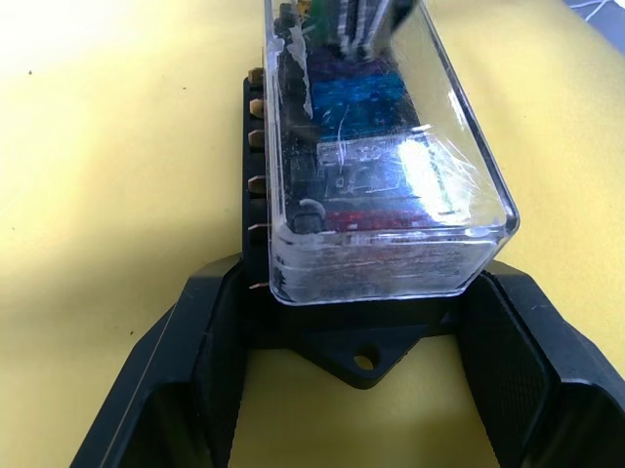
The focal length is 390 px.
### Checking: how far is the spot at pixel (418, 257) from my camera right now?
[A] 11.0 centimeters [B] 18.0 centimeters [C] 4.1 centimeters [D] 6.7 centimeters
D

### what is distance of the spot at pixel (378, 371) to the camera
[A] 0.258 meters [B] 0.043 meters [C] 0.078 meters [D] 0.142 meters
C

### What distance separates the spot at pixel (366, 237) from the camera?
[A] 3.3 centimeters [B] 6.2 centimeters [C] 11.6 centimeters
B

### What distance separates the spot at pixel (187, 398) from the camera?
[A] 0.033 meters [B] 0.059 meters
B

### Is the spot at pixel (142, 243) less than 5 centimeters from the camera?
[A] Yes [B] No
B

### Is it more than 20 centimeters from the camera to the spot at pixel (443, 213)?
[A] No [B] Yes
A

